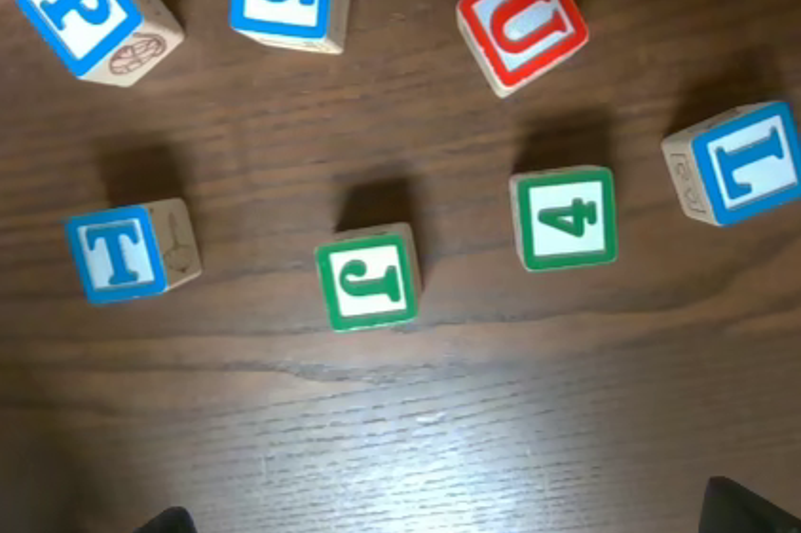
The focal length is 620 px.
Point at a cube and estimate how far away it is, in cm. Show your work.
Pixel: (733, 158)
Edge pixels: (720, 114), (755, 214)
Size in the image = √((755 − 720)² + (214 − 114)²) = 106 px
Physical size ≈ 3.3 cm
Distance from the camera = focal length × physical size / size in the image = 620 × 3.3 / 106 = 19.3 cm
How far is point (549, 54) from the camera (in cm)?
18.2
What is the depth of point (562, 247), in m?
0.198
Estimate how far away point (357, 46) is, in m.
0.213
